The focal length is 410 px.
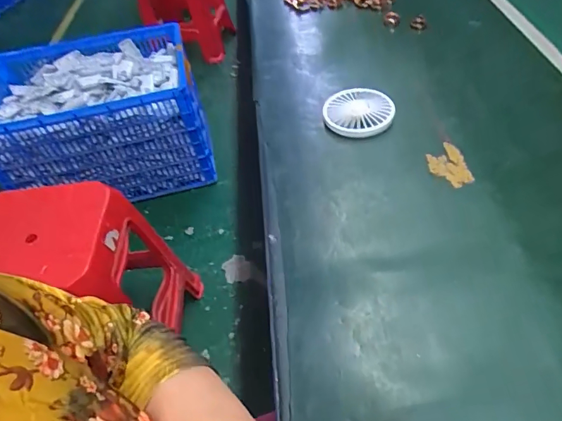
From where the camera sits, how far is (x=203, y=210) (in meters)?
1.42

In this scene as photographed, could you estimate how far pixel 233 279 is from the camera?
48.62 inches

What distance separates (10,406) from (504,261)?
366 millimetres

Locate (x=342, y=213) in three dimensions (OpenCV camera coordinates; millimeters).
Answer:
(65, 4, 419)

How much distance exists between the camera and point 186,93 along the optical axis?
47.96 inches

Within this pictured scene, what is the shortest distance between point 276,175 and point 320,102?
5.73 inches

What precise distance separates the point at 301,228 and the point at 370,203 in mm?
78

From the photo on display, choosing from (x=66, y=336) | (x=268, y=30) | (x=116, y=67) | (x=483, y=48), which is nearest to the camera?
(x=66, y=336)

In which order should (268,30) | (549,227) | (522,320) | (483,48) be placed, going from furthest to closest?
(268,30) → (483,48) → (549,227) → (522,320)

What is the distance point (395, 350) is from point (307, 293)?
0.09 meters

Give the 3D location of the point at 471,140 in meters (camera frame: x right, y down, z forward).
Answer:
(0.232, -0.085, 0.483)

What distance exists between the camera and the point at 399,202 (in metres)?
0.42

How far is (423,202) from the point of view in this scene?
41.7 cm

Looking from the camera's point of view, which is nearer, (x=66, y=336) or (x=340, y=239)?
(x=66, y=336)

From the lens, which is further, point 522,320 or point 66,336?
point 522,320

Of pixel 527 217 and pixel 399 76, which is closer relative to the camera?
pixel 527 217

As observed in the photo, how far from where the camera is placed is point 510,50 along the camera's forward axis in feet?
1.94

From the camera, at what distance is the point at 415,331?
33.1 centimetres

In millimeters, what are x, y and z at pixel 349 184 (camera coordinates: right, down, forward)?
(76, -28, 446)

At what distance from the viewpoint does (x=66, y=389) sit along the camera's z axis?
0.741ft

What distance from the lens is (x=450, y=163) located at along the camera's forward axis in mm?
448

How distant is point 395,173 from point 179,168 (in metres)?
1.05

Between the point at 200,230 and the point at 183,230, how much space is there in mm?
56
